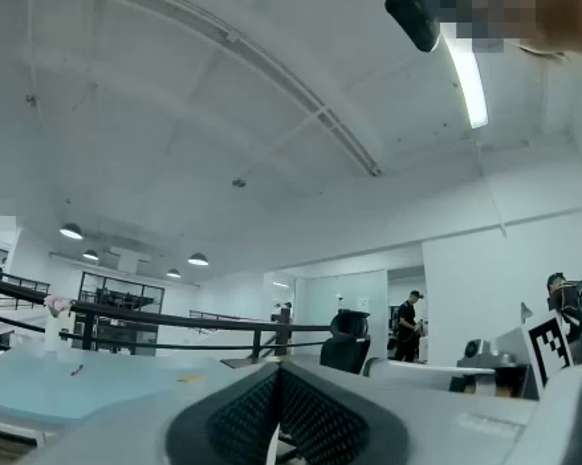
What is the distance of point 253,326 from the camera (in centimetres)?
171.5

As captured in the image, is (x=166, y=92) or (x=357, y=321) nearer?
(x=357, y=321)

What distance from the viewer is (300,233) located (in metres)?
4.189

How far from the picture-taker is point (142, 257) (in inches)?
232.37

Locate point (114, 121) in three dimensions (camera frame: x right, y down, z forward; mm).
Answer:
(-2684, -1880, 2382)

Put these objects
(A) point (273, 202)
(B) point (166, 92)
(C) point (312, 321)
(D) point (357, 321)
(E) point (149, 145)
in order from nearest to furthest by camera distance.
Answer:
(D) point (357, 321)
(B) point (166, 92)
(E) point (149, 145)
(A) point (273, 202)
(C) point (312, 321)

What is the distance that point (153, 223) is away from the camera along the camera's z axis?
5265 mm

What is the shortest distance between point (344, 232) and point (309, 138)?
1.651m

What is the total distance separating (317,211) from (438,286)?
2.533 metres

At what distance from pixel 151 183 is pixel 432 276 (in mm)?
5336

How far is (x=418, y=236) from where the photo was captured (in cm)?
263.2

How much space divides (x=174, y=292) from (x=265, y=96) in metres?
6.823

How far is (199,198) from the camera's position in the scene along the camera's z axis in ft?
14.499

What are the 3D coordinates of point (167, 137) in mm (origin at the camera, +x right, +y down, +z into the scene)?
(-1964, -1631, 2887)

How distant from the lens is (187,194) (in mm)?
4271

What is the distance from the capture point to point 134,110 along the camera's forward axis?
2328mm

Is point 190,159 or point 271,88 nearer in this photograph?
point 271,88
